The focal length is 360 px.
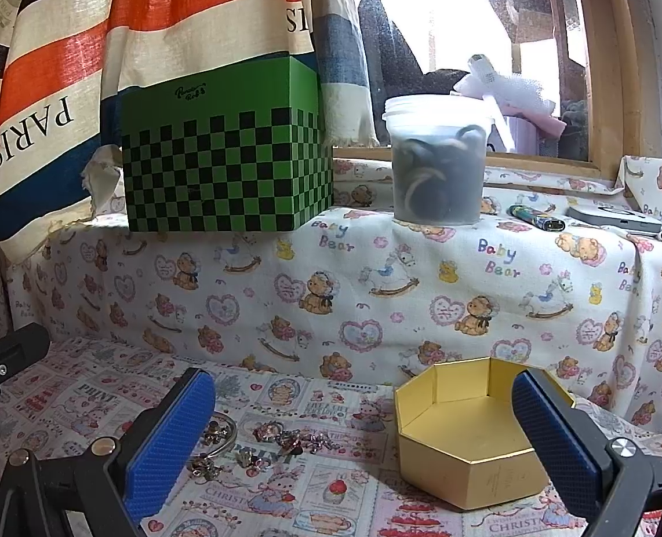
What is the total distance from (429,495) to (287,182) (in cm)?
23.1

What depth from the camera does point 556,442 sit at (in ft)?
0.222

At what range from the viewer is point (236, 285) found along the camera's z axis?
0.313 meters

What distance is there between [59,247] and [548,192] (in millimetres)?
588

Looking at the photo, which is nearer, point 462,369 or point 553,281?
point 553,281

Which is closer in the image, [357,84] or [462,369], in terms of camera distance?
[462,369]

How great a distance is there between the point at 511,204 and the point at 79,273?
50.8cm

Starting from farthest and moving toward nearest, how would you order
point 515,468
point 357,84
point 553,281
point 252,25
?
point 252,25
point 357,84
point 553,281
point 515,468

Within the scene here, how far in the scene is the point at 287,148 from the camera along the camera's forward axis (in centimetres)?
24.3

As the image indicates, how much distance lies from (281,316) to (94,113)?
325 mm

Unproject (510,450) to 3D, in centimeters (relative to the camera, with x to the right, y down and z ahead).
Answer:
(11.8, 12.4, 19.6)

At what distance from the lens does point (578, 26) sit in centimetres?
33.1

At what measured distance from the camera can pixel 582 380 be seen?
0.838ft

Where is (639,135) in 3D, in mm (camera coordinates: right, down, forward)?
(355, -159, 277)

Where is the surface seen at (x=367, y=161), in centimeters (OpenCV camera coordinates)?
(3.8, -11.5, 37.1)

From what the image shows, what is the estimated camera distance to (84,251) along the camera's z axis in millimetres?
352

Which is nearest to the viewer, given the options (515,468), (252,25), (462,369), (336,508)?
(515,468)

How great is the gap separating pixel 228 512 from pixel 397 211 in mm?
261

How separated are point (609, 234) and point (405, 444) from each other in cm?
23.1

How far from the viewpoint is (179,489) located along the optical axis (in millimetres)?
184

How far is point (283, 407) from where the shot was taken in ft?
0.908

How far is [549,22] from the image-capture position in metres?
0.373

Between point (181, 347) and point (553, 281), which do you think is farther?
point (181, 347)
